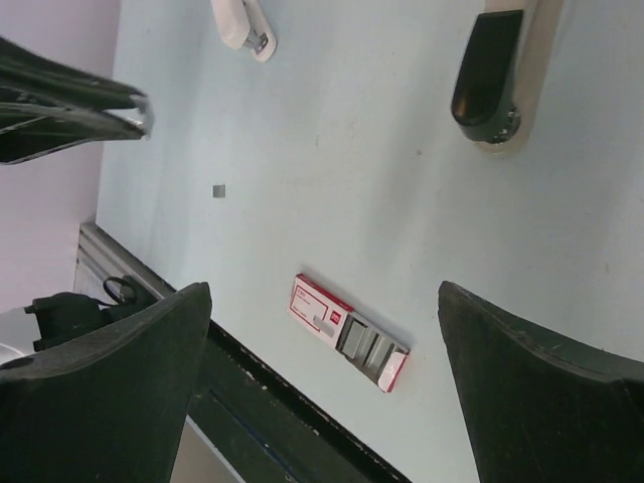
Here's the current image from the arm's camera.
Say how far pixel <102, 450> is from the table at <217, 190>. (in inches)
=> about 16.0 inches
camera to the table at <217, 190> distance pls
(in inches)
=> about 18.2 inches
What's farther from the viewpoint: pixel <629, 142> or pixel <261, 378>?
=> pixel <261, 378>
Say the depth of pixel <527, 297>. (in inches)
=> about 9.8 inches
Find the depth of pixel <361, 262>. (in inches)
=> about 13.1 inches
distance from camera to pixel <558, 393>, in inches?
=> about 2.8 inches
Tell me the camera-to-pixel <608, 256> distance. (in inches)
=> about 8.7 inches
